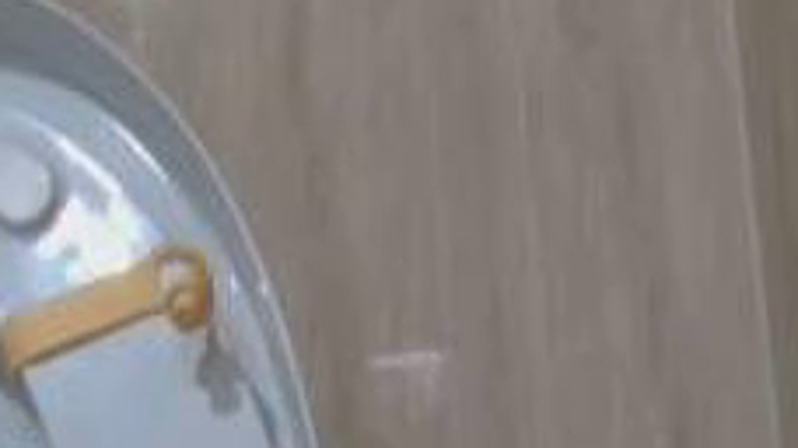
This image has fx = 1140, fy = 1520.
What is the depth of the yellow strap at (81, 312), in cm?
45.2
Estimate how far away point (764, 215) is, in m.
0.773
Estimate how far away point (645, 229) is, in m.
0.765
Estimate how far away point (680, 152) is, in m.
0.774
